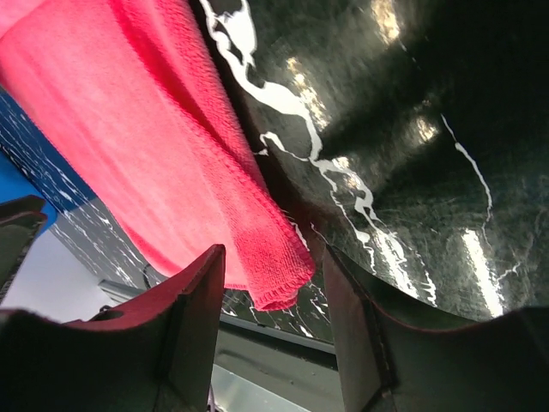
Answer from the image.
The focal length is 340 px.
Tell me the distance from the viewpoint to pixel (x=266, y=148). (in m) The range from the camera to pixel (x=266, y=148) is 0.152 m.
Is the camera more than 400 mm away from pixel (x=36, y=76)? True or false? false
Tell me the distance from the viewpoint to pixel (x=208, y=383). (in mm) The z-distance from the camera to pixel (x=208, y=383) is 113 mm.
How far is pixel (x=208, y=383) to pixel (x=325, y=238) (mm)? The Euclidean distance from pixel (x=208, y=383) to pixel (x=325, y=238) measures 86 mm.
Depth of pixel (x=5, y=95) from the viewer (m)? The camera sees pixel (x=5, y=95) at a depth of 0.309 m.
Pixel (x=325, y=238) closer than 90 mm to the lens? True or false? false
